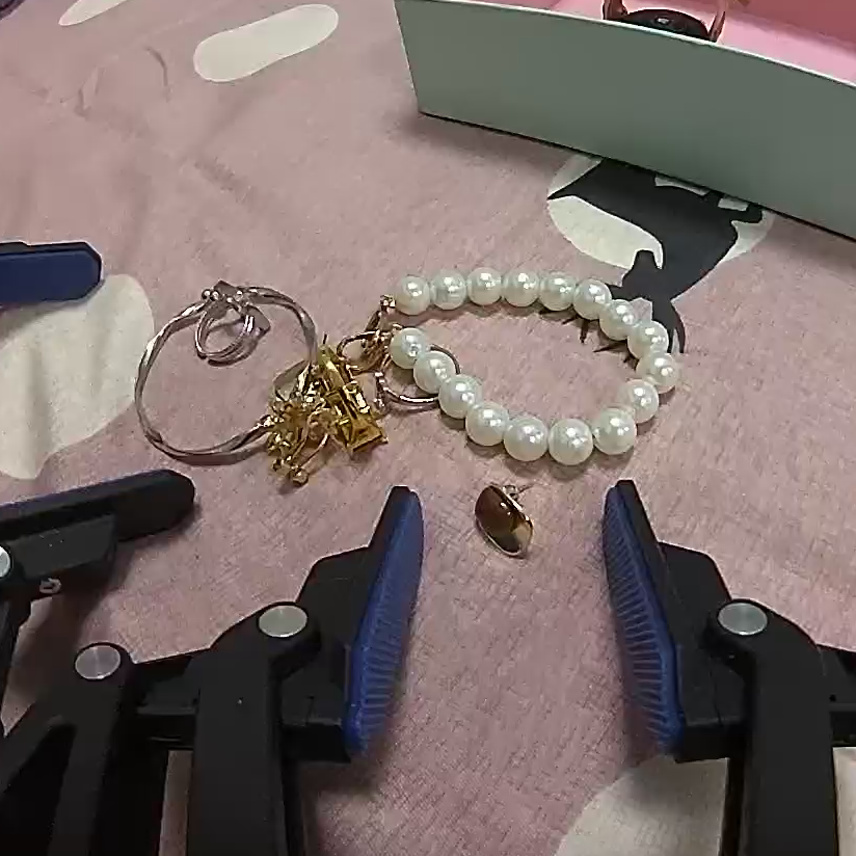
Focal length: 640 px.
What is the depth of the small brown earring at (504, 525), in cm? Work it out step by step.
Real span ≈ 1.5 cm
Edges: (495, 483), (511, 556)
Span in the image = √((511 − 495)² + (556 − 483)²) = 75 px
Distance = focal length × real span ÷ span in the image = 640 × 1.5 ÷ 75 = 12.8 cm
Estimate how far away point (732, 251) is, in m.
0.17
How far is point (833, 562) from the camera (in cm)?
11.0
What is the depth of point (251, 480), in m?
0.13
